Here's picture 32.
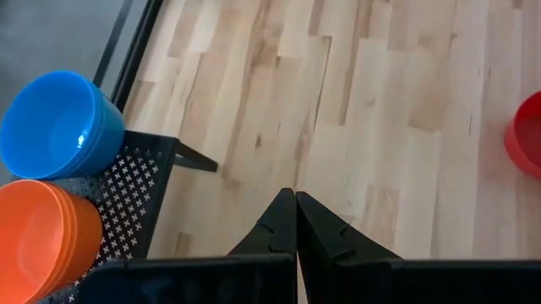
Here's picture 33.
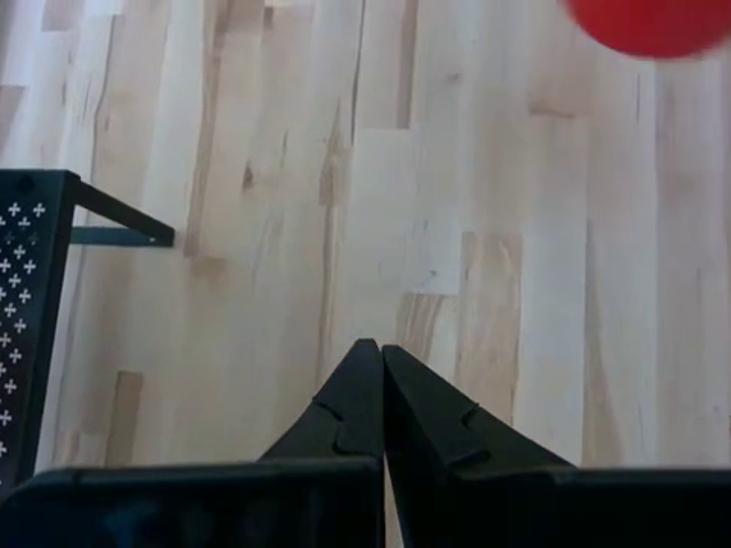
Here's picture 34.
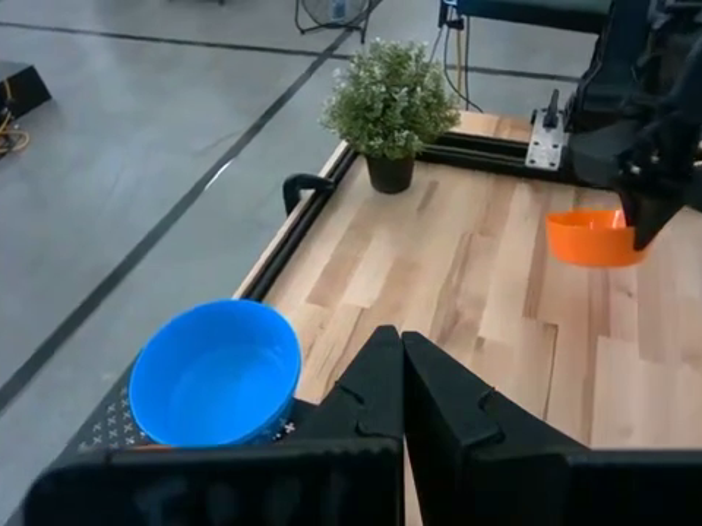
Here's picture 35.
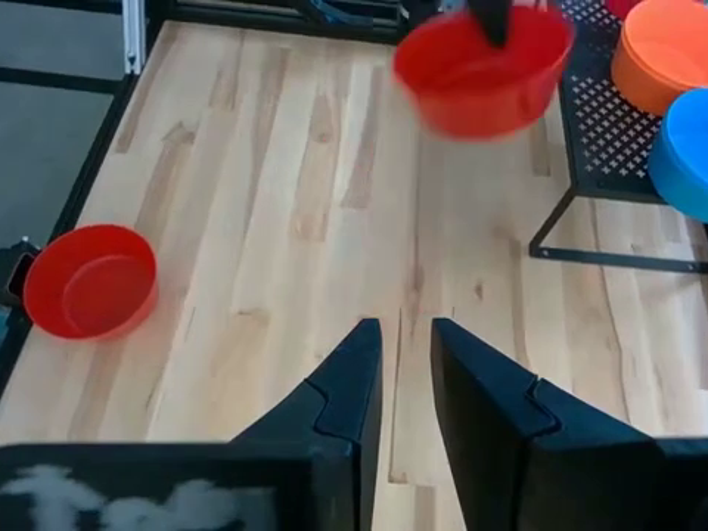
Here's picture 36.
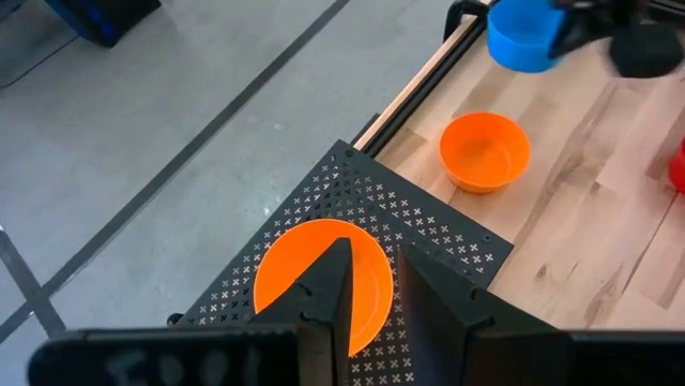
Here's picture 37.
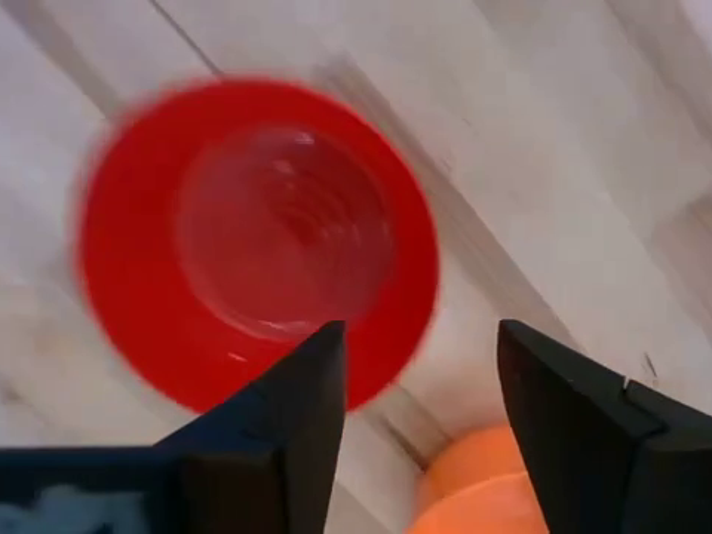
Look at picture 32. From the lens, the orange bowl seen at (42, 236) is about 0.28m away.
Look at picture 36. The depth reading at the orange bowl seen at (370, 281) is 0.29m.
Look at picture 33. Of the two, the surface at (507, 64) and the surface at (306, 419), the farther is the surface at (507, 64).
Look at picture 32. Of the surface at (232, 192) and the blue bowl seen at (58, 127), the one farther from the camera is the surface at (232, 192).
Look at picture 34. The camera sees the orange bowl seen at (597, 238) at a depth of 0.48m.
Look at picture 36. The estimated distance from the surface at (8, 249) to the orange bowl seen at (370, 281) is 2.12m.
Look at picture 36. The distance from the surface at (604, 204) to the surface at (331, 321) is 0.53m.
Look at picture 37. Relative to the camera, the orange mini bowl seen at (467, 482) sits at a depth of 0.18m.
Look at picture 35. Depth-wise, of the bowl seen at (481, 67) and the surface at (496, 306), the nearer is the bowl seen at (481, 67).
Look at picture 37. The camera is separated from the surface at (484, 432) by 0.21m.
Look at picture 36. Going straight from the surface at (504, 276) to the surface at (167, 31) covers 2.43m.
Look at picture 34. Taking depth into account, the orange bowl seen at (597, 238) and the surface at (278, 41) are 3.43m apart.
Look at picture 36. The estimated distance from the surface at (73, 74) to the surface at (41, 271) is 1.26m.
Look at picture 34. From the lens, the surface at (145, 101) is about 2.95m away.
